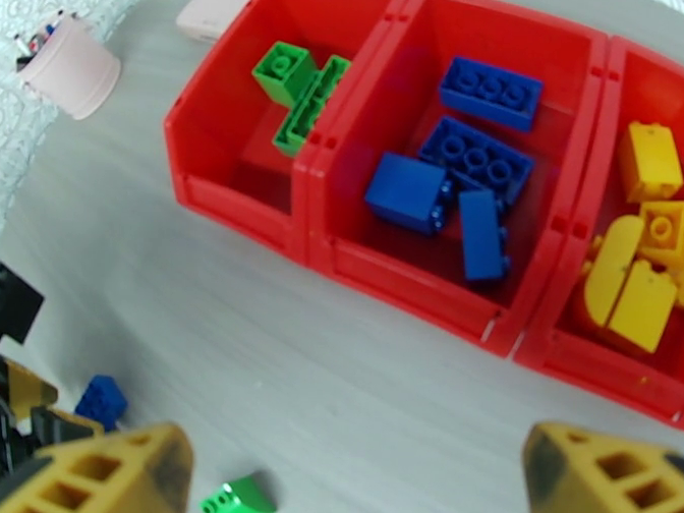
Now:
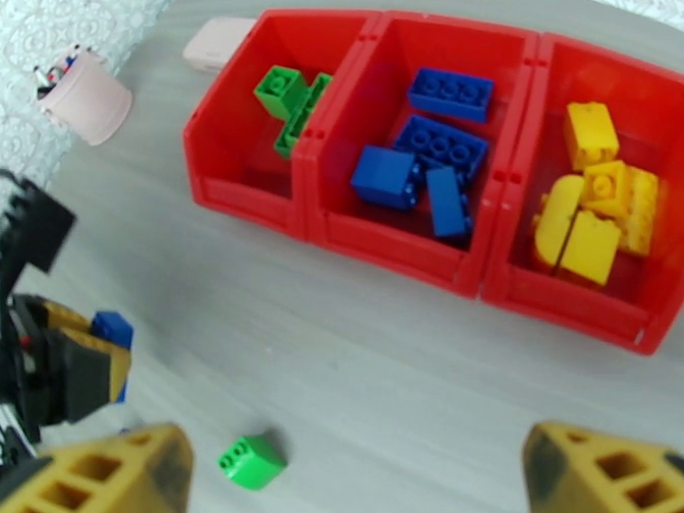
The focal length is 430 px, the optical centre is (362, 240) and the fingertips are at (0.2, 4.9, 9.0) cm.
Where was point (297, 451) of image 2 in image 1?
[287, 497]
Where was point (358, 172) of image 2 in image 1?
[375, 186]
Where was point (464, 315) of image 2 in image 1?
[488, 366]
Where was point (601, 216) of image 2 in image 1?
[656, 267]
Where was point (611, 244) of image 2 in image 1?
[666, 306]
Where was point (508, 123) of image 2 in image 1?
[572, 153]
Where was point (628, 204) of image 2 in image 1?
out of view
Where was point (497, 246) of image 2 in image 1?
[544, 310]
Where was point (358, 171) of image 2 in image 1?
[375, 184]
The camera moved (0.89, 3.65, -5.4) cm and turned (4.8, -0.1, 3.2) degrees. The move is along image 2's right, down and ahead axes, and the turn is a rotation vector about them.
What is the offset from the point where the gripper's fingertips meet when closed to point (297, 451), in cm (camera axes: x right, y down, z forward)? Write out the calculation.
Same point in image 1: (287, 497)
Lens distortion: too large to triangulate
Estimated depth ≈ 27.2 cm
Right of the camera ≈ -4.6 cm
Down from the camera ≈ 14.8 cm
Offset = (right, down, depth) - fingertips = (-4.6, 14.8, 27.2) - (0.2, 4.9, 9.0) = (-4.8, 9.9, 18.2) cm
Would closing now pinch that exact spot? no
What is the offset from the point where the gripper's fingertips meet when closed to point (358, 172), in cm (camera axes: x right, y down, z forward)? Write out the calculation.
Same point in image 1: (375, 186)
Lens distortion: small
Corrected for the turn = (375, 186) rotated by (-4.8, 0.1, -3.2) degrees = (374, 222)
Disparity in y = 222 - 172 = 50 px
Pixels from centre = 222 - 240 = -18 px
Depth = (focal length * move down - pixels from centre * move ahead) / disparity = (430 * 3.65 - (-18) * (-5.4)) / 50 = (1569.5 - 97.2) / 50 = 1472.3 / 50 = 29.4 cm
Right of the camera = (x - centre x) * depth / focal length = (358 - 362) * 29.4 / 430 = -0.3 cm
Down from the camera = (y - centre y) * depth / focal length = (172 - 240) * 29.4 / 430 = -4.6 cm
Offset = (right, down, depth) - fingertips = (-0.3, -4.6, 29.4) - (0.2, 4.9, 9.0) = (-0.5, -9.5, 20.4) cm
Would closing now pinch that exact spot? no
